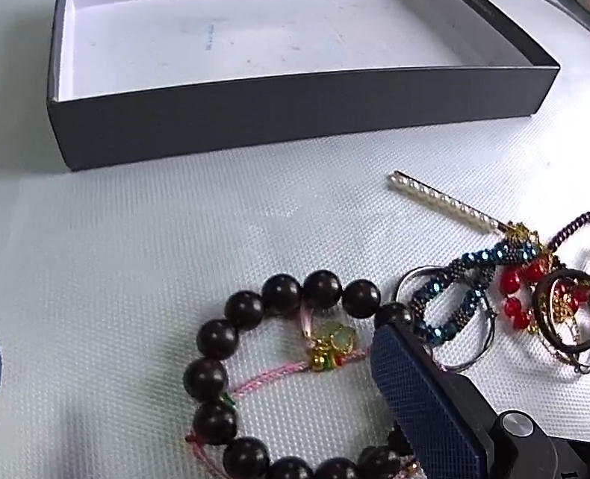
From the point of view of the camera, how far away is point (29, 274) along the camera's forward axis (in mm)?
159

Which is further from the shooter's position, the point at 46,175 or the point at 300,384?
the point at 46,175

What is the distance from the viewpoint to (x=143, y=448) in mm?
133

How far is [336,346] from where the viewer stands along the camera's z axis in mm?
158

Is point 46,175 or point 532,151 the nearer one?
point 46,175

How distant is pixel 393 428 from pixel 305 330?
0.049m

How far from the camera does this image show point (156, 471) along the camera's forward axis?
130 millimetres

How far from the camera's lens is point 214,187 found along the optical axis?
0.199 m

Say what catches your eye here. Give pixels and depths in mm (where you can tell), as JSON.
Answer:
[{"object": "small gold-green charm", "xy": [323, 350], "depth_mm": 159}, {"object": "black bracelet", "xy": [261, 381]}, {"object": "blue bead chain", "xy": [459, 299]}]

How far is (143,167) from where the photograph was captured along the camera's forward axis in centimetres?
19.8

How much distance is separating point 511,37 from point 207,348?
11.28 inches

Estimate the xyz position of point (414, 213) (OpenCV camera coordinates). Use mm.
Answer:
(57, -11, 211)

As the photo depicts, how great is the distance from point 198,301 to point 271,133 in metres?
0.090

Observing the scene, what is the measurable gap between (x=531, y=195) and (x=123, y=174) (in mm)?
215

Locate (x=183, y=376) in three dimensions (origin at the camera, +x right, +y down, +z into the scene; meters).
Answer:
(-0.037, 0.048, 0.150)

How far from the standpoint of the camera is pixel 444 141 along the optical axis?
0.246m

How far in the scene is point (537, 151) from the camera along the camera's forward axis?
0.852ft

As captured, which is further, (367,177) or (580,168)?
(580,168)
